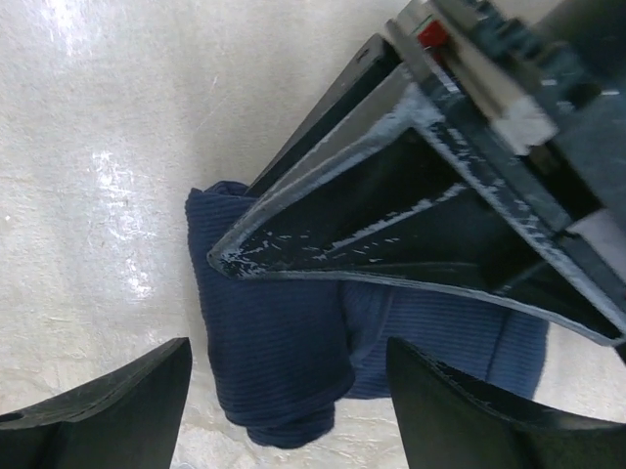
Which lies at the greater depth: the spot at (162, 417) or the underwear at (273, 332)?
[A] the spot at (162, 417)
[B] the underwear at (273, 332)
B
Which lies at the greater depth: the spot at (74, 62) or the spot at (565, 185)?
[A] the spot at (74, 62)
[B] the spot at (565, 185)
A
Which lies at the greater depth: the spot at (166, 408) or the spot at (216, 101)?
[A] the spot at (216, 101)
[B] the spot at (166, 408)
A
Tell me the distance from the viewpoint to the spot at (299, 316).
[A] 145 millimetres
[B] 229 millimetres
A
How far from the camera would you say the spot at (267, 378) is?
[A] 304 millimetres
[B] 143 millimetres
B
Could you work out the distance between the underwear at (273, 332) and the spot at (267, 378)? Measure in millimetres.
16 millimetres
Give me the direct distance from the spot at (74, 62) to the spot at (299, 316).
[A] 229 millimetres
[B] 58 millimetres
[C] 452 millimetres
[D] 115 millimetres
D
